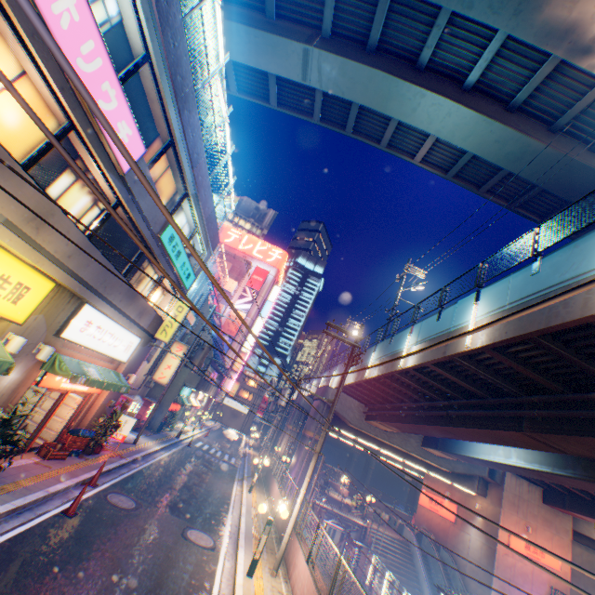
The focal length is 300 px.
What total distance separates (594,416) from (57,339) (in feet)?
54.6

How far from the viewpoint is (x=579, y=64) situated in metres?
13.2

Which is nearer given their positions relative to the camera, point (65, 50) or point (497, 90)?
point (65, 50)

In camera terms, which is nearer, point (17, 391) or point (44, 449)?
point (17, 391)

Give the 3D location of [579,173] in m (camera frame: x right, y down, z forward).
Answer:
(15.96, -7.02, 16.83)

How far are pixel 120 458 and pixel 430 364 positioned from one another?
15.4 meters

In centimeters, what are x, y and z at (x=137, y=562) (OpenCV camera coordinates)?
(-435, 720, 807)

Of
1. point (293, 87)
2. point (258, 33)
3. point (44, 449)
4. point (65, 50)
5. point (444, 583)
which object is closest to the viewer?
point (65, 50)

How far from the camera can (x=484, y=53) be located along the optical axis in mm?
15078

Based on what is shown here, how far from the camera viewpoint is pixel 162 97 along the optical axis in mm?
9047

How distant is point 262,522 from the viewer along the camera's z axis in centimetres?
1497

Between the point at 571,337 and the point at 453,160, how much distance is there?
1712 centimetres

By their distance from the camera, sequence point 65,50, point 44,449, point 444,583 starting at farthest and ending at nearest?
1. point 444,583
2. point 44,449
3. point 65,50

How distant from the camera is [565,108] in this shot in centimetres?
1590

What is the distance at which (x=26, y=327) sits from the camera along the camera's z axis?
27.1 ft

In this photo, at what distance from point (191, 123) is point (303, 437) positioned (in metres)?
25.2

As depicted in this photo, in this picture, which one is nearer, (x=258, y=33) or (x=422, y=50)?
(x=422, y=50)

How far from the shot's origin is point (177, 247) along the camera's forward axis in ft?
45.2

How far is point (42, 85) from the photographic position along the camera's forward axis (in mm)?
6195

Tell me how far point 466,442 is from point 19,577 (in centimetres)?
2382

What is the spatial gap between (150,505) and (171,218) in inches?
555

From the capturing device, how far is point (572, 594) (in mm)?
26250

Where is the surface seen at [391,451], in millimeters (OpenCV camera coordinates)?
(8604, 14029, 27125)
